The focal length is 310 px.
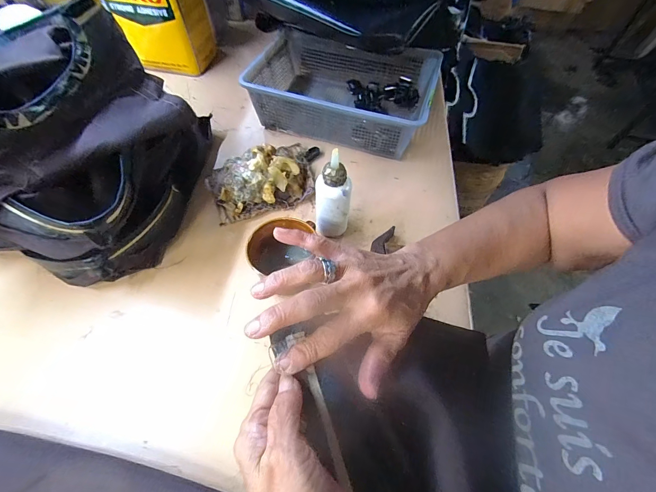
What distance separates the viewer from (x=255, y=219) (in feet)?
1.531

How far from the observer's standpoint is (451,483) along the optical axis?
21.0cm

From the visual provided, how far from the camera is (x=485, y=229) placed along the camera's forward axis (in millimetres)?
292

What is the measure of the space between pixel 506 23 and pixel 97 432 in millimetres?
2629

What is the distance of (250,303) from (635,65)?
2843 millimetres

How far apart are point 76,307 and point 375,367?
0.402 m

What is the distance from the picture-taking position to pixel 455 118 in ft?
3.745

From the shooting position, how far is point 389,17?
52.3cm

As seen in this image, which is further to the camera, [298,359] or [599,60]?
[599,60]

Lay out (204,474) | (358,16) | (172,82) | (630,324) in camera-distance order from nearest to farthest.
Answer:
(630,324)
(204,474)
(358,16)
(172,82)

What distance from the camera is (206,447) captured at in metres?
0.320

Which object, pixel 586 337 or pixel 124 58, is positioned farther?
pixel 124 58

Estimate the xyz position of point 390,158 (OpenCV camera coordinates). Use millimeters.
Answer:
(107, -152, 544)

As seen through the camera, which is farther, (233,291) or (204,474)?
(233,291)

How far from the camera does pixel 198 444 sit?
1.057 feet

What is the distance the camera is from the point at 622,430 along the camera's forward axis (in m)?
0.176

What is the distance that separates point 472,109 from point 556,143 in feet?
3.452

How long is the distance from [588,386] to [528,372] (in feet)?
0.148

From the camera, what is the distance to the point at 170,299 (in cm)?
40.6

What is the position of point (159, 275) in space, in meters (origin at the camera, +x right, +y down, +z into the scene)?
(-0.230, 0.040, 0.423)

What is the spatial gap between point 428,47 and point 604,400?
1.931ft

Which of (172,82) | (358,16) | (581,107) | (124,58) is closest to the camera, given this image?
(124,58)

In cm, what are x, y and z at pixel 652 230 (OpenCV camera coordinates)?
(21.1, -1.0, 20.6)
